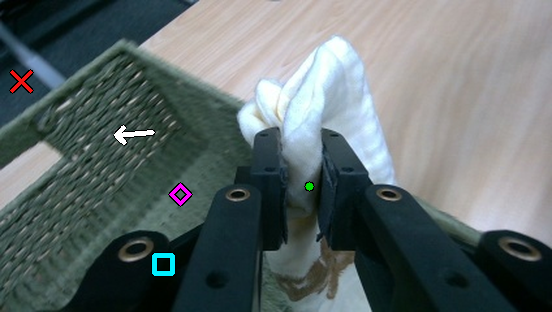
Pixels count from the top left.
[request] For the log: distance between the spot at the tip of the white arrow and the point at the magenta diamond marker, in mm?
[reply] 75 millimeters.
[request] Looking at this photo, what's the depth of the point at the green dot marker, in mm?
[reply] 96 millimeters.
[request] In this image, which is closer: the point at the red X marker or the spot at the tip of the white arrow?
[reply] The spot at the tip of the white arrow.
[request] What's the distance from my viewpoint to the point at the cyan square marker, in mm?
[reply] 57 millimeters.
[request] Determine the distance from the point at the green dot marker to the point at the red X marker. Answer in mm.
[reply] 1667 millimeters.
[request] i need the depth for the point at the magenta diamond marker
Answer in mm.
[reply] 265 millimeters.
